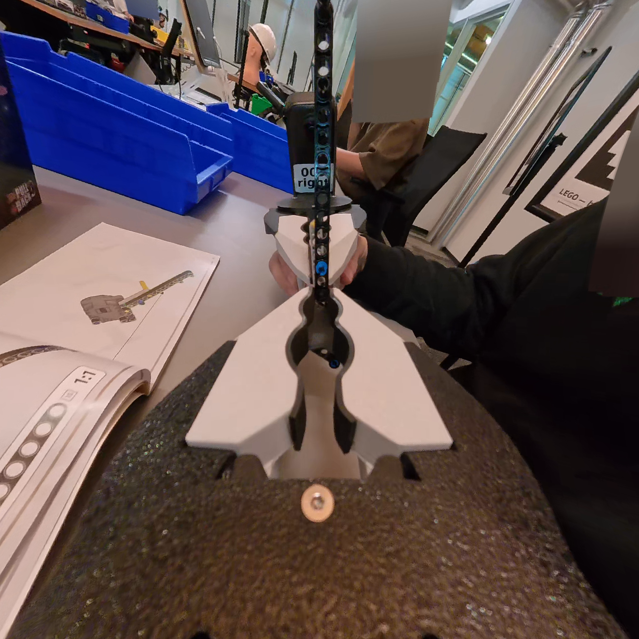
When you look at this picture and think about how far things are from the camera, which would you say is nearer, the open instruction booklet @ (103, 311) or the grey table @ (221, 224)?

the open instruction booklet

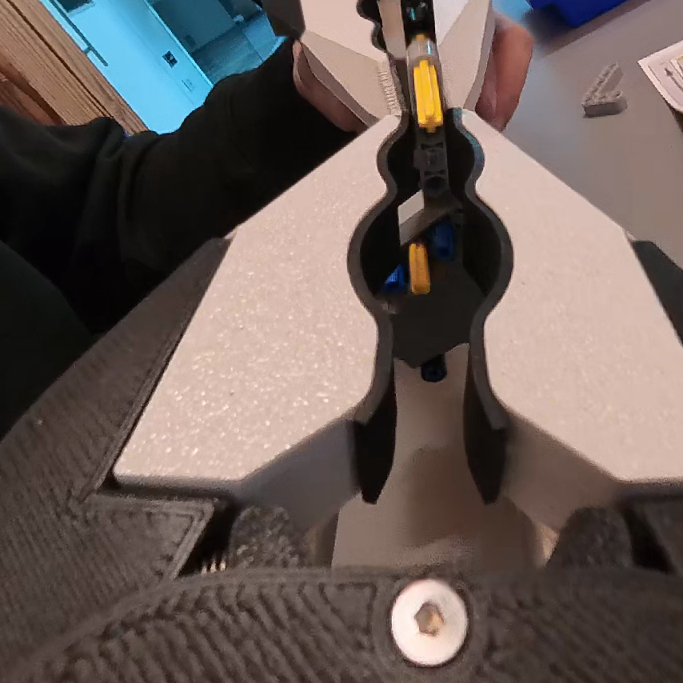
When you look at this picture and think about how far things are from the camera, which would you say is nearer, the yellow axle @ (425, 84) or the spot at (33, 279)?

the yellow axle @ (425, 84)

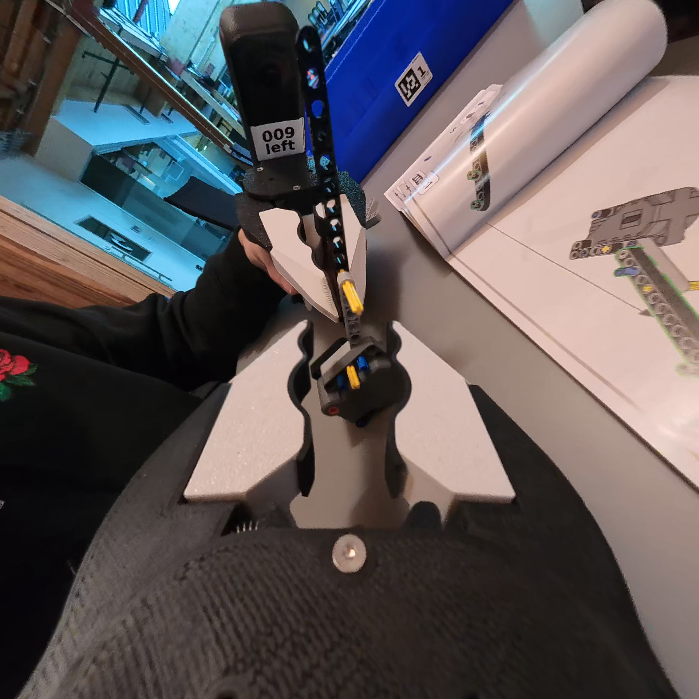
When you look at this picture and think about how far things are from the camera, which would you say is nearer, the dark grey block @ (350, 389) or the yellow axle @ (351, 297)?

the yellow axle

